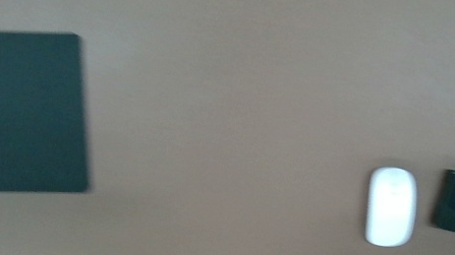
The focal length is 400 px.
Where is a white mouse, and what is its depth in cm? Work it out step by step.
Location: (392, 190)
Edge pixels: (388, 246), (395, 167)
Size in the image = sqrt((395 - 388)**2 + (246 - 167)**2) = 79 px
Real size ~ 11.4 cm
Distance from the camera = focal length * real size / size in the image = 400 * 11.4 / 79 = 57.7 cm
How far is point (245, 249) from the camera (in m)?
0.558
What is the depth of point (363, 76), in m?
0.522
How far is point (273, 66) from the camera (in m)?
0.514
